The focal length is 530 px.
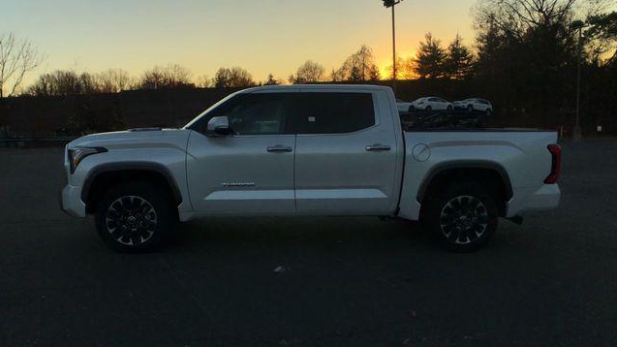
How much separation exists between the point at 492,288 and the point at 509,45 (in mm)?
43969

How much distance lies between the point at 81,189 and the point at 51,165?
45.0 feet

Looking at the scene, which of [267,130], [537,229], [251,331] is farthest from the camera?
[537,229]

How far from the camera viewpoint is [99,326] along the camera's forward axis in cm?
415

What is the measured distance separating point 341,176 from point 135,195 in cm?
235

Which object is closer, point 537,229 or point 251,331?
point 251,331

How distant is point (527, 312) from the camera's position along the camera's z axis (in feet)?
14.4

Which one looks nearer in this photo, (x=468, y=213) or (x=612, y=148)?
(x=468, y=213)

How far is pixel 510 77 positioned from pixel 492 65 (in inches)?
104

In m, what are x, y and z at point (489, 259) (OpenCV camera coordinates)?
(2.05, 0.97, 5.95)

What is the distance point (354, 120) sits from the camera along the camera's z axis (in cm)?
604

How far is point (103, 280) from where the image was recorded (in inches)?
206

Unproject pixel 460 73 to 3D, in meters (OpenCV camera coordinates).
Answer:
(17.86, -11.77, 61.74)

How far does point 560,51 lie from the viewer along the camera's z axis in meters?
41.7

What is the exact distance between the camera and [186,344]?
383 centimetres

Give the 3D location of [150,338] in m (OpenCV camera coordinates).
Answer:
(-1.18, 1.23, 3.93)

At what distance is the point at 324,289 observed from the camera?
498cm

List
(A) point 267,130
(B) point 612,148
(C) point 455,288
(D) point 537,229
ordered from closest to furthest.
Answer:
1. (C) point 455,288
2. (A) point 267,130
3. (D) point 537,229
4. (B) point 612,148

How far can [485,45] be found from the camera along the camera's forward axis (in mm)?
47515

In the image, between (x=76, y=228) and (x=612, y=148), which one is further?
(x=612, y=148)

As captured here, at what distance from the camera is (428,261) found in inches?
231

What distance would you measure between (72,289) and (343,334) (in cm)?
271

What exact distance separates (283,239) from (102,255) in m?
2.20
